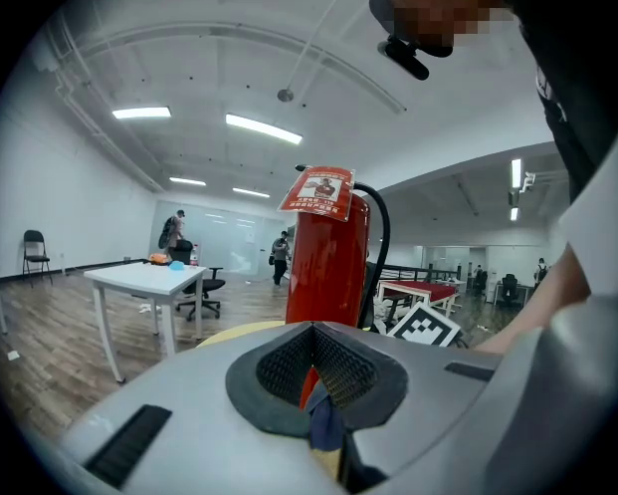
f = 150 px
**Report the point-to-point distance between the surface at [270, 313] and the surface at [234, 176]. Tell me briefly.**
Close to 5.14 meters.

**The surface at [264, 188] vs the surface at [277, 120], which is nearer the lens? Tell me briefly.**
The surface at [277, 120] is nearer the lens.

**For this image, determine the depth of the surface at [208, 187]. Tell me briefly.**
Maybe 5.08 meters.

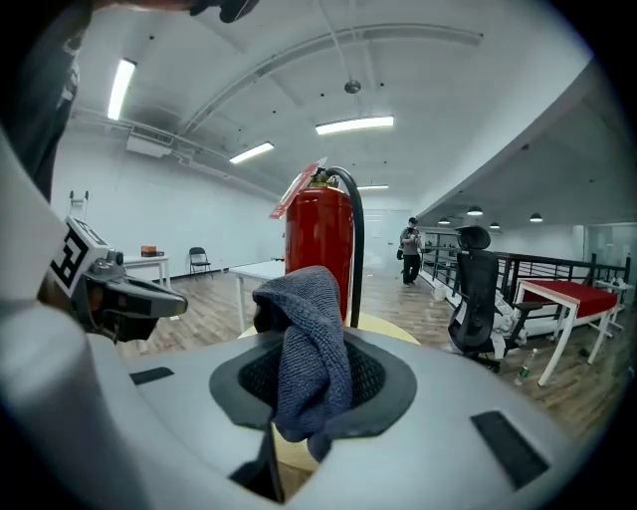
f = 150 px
**Report the point-to-point distance between the surface at [429, 336] and the surface at [184, 225]. Tell me briefly.**
Close to 5.29 meters.

**The surface at [232, 206] vs the surface at [429, 336], which is nearer the lens? Tell me briefly.**
The surface at [429, 336] is nearer the lens.

**For this image, determine the depth of the surface at [248, 300]. Tell me briefly.**
Maybe 2.39 meters.

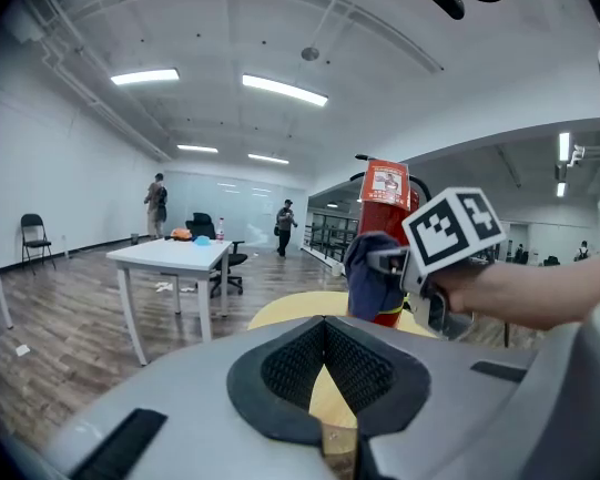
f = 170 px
**Report the point-to-point distance between the surface at [344, 153] and the surface at [374, 245]. Tell me briefly.**
Close to 4.44 meters.

**The surface at [241, 210] vs the surface at [374, 245], which is nearer the lens? Tell me briefly.**
The surface at [374, 245] is nearer the lens.

**For this image, determine the depth of the surface at [214, 315]. Tell me briefly.**
Maybe 1.62 meters.

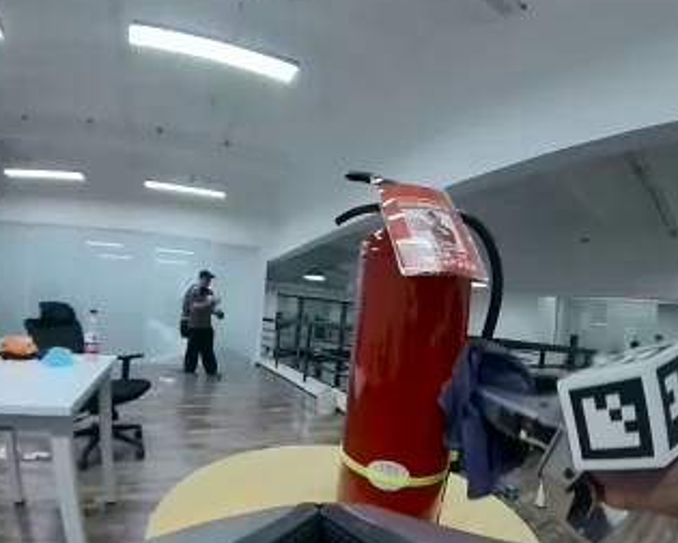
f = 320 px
**Report the point-to-point distance between the surface at [151, 166] and the surface at [323, 136]. Tell me briefly.**
Close to 3.19 meters.

**The surface at [121, 315] vs the surface at [392, 259], which is nearer the lens? Tell me briefly.**
The surface at [392, 259] is nearer the lens.

**For this image, determine the depth of the surface at [151, 166]. Tell me briefly.**
Maybe 5.46 meters.

